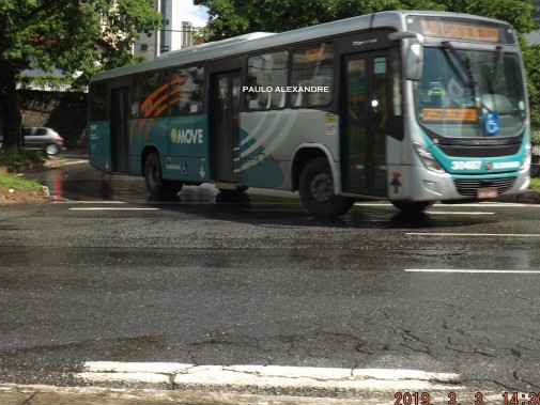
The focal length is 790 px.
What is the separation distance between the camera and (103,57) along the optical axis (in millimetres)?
31768

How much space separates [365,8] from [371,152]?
64.7 feet

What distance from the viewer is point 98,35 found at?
28113 millimetres

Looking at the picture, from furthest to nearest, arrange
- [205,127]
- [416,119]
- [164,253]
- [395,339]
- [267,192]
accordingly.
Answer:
[267,192], [205,127], [416,119], [164,253], [395,339]

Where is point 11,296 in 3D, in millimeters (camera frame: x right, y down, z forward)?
(-2170, 789, 6621)

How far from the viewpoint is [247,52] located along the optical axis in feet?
46.8

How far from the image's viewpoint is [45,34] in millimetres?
28613

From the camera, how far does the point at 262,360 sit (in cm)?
475

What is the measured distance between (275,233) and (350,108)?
2.52 metres

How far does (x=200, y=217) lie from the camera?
1283 cm

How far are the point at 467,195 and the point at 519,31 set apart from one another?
76.3 ft

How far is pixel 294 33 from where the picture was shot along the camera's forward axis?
13.1 m

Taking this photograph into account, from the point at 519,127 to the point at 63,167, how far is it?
21651 mm

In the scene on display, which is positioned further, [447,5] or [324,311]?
[447,5]

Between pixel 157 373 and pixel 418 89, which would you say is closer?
pixel 157 373

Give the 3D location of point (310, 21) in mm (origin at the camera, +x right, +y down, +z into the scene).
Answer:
(1608, -7154, 31121)

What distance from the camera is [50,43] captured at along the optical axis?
28.1 metres

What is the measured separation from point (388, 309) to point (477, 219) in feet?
21.8

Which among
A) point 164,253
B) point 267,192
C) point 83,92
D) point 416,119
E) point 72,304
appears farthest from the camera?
point 83,92

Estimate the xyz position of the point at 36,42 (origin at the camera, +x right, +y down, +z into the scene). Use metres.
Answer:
(-8.57, -5.90, 28.85)

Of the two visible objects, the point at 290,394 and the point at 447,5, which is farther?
the point at 447,5

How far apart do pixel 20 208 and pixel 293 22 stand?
765 inches

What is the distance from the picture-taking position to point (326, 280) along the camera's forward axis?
7.21 meters
